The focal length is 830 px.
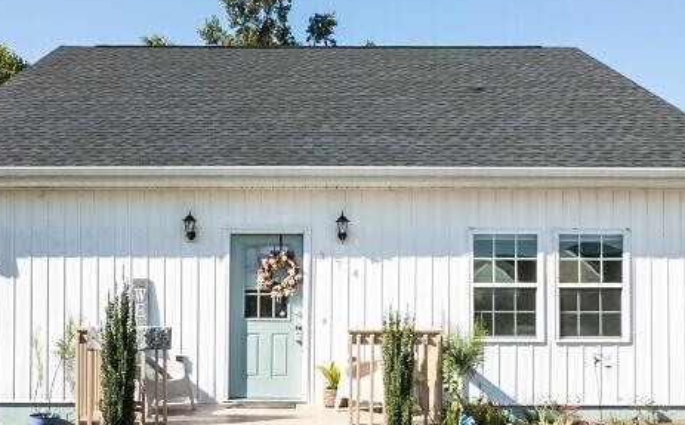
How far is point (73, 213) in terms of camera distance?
9.33 metres

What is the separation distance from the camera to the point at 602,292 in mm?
9493

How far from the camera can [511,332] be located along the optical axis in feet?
31.1

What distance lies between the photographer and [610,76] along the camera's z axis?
474 inches

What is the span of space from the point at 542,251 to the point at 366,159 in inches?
87.6

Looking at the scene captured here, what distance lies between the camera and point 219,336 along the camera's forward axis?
9.43 metres

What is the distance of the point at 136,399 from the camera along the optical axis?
8.45m

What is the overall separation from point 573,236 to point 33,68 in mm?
8157

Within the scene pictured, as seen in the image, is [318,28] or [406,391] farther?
[318,28]

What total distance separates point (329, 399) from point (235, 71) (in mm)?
5270

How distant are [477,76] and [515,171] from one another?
341cm

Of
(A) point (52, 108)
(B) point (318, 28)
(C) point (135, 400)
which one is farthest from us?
(B) point (318, 28)

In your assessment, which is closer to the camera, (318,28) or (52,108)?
(52,108)

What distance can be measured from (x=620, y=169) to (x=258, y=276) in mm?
4190

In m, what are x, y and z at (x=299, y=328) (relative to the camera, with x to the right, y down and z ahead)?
(-0.49, 1.28, 9.57)

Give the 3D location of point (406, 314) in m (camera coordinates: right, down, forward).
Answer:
(0.71, 1.11, 9.43)

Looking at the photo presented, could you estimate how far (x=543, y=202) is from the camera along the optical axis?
373 inches

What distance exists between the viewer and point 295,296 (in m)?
9.54

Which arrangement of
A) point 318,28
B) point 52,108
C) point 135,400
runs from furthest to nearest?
1. point 318,28
2. point 52,108
3. point 135,400

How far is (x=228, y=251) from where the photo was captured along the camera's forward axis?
30.8ft

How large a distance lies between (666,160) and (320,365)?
4482 mm

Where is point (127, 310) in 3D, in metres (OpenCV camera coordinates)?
(-2.06, 0.92, 8.03)
